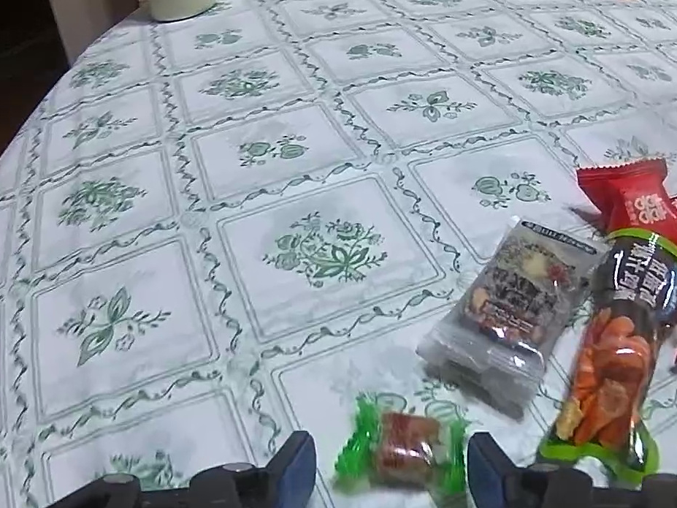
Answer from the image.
> If this photo were rotated 180 degrees, would the long dried-vegetable pouch end up to the right or left of the green-wrapped candy at 404,451?
left
> If I drag the green-wrapped candy at 404,451 straight away from the long dried-vegetable pouch, which way does it move in the image, left or right?
left
